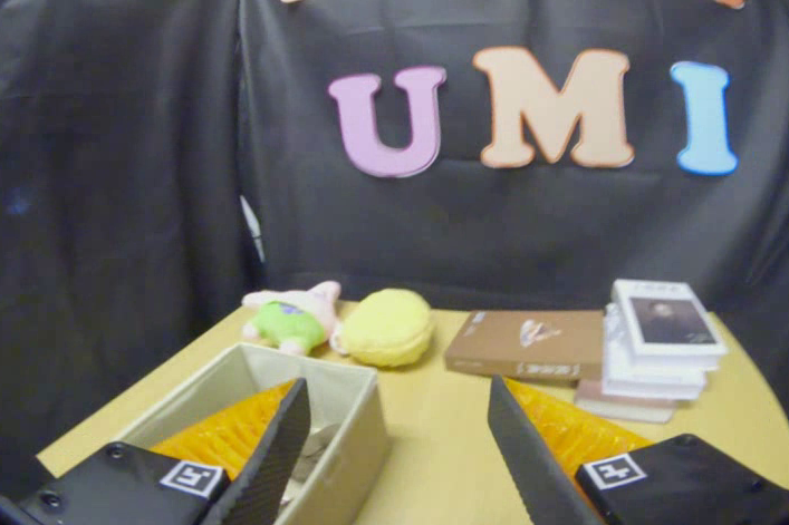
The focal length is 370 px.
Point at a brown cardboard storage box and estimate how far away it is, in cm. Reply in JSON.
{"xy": [248, 369], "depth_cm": 41.8}
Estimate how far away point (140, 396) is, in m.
0.506
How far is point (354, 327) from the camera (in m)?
0.591
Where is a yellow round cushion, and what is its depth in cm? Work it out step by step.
Position in the image: (387, 330)
Endpoints: (340, 327), (433, 327)
Span in the image = 433 - 340 = 93 px
Physical span ≈ 15.5 cm
Depth = focal length * physical span / span in the image = 370 * 15.5 / 93 = 61.7 cm
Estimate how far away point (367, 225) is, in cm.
98.6
